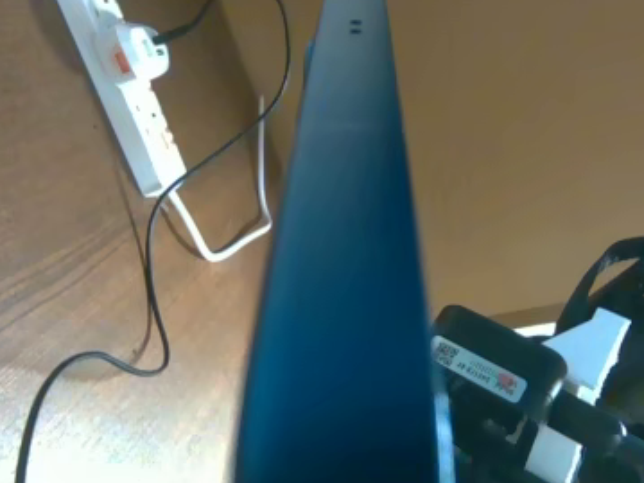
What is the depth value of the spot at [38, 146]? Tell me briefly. 45.4 cm.
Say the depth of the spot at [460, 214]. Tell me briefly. 89.5 cm.
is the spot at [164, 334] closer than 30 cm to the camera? No
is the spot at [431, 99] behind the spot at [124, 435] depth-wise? Yes
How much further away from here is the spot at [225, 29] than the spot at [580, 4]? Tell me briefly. Roughly 11.9 cm farther from the camera.
